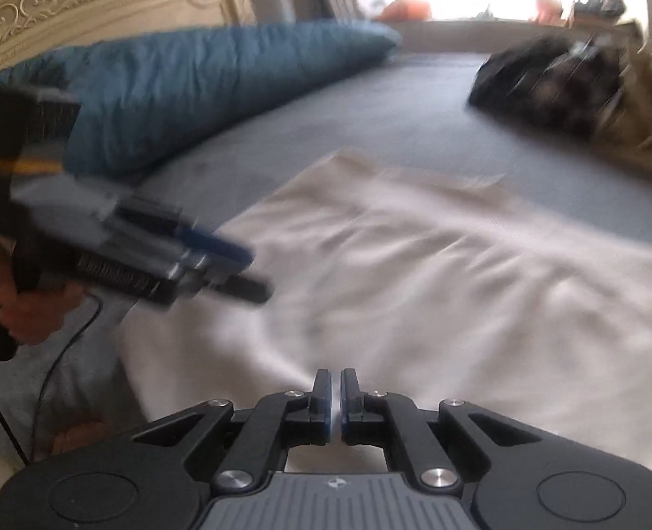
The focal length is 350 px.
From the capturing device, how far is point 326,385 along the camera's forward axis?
0.11 meters

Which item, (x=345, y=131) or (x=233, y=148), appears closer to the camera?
(x=345, y=131)

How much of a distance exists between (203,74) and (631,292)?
0.73 m

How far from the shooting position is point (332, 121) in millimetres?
514

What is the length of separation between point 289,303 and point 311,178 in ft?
0.49

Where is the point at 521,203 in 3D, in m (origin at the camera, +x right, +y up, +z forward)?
(0.143, 0.049, 0.230)

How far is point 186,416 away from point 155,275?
7.5cm

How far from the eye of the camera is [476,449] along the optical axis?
0.203 feet

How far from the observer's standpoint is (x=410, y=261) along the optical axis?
0.22m

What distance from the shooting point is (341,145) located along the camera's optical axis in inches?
16.70

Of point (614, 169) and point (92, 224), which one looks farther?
point (614, 169)

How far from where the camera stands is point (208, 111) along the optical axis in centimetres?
61.9

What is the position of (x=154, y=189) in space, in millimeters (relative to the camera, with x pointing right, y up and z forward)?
(-275, 126, 512)

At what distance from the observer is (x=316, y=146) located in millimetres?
442

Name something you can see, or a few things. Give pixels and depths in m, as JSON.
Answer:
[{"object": "blue pillow", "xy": [190, 80], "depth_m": 0.579}]

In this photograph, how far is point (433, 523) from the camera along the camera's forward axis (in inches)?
1.64

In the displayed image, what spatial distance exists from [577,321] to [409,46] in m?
1.71

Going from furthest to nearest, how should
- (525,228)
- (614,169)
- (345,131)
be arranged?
(345,131) → (614,169) → (525,228)
